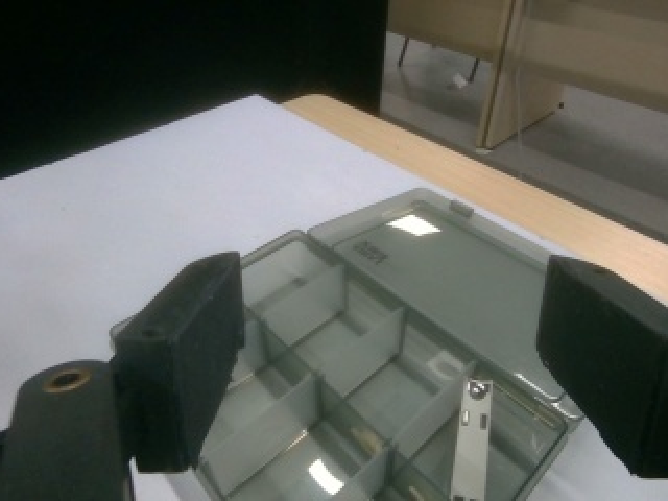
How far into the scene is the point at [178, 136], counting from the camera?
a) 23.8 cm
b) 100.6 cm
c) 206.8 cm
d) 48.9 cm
d
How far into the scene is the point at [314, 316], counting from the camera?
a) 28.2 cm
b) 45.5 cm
a
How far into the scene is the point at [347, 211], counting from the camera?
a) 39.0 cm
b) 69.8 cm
a
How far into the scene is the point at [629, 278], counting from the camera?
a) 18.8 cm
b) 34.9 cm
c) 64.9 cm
b
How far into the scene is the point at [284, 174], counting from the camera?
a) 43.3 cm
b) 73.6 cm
a
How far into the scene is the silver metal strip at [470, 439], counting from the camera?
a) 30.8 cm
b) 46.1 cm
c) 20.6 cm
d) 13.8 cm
c
